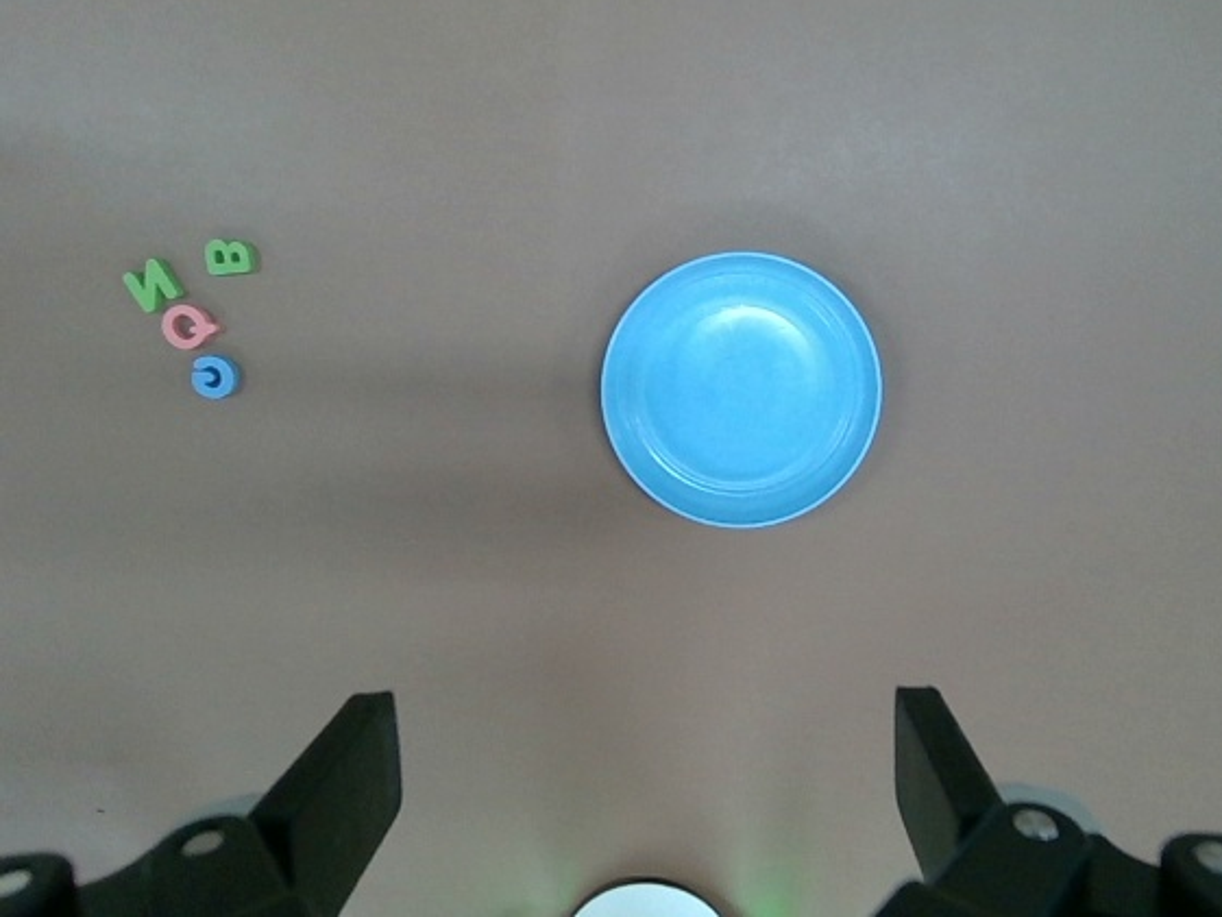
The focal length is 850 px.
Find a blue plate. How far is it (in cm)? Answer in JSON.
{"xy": [743, 367], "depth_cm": 61.1}
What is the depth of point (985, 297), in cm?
60.3
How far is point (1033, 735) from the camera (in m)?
0.67
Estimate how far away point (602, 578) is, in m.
0.65
